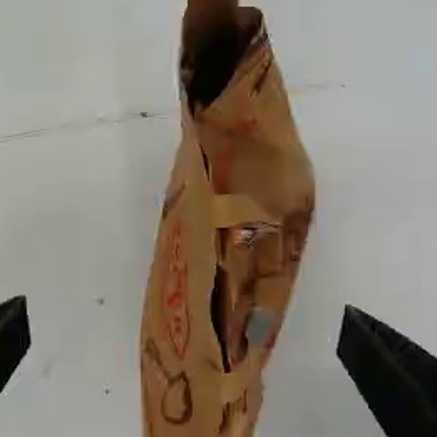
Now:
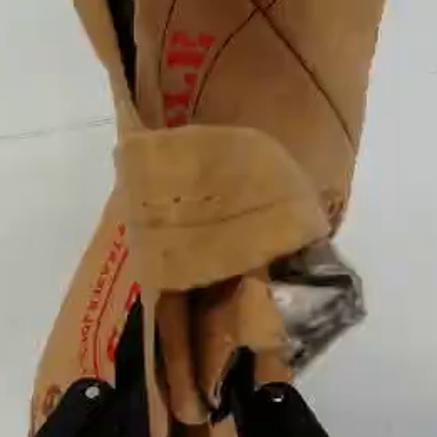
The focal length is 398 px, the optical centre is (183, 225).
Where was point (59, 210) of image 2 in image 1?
[48, 216]
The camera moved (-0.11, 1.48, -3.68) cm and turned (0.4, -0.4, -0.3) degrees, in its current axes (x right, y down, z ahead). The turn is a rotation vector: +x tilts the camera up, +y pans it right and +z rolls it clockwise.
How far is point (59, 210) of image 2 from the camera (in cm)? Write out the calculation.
Same point in image 1: (48, 216)
Lens distortion: small
Without the rotation = (48, 216) rotated by (-0.4, 0.4, 0.3) degrees = (51, 218)
Disparity in x = 51 − 59 = -8 px, too small to triangulate
Estimated depth ≈ 68.0 cm
